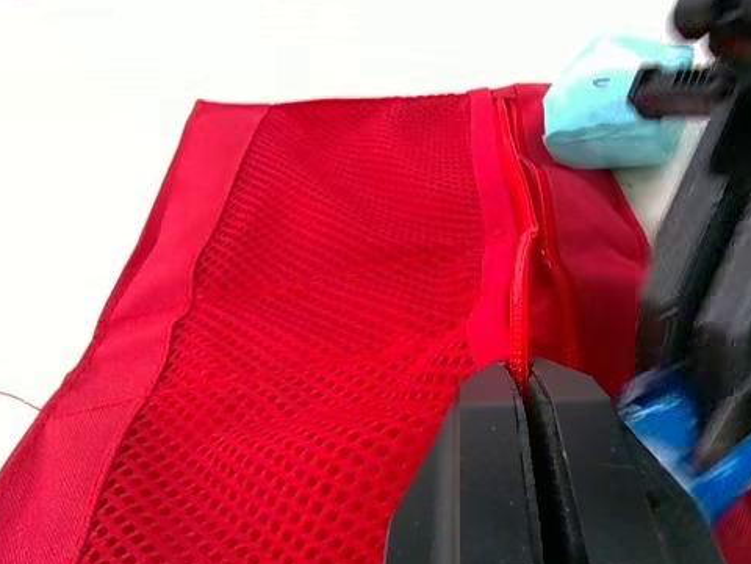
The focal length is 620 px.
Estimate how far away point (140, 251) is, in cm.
21.5
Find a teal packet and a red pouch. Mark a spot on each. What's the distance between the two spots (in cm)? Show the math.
Teal packet: at (593, 132), depth ≈ 20.6 cm
Red pouch: at (176, 539), depth ≈ 12.6 cm
Gap across the image ≈ 15.0 cm
Depth gap = 20.6 − 12.6 = 8.0 cm
Straight-line distance = √(gap across the image² + depth gap²) = √(15.0² + 8.0²) = 17.0 cm
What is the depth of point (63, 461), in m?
0.146
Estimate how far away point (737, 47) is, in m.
0.113
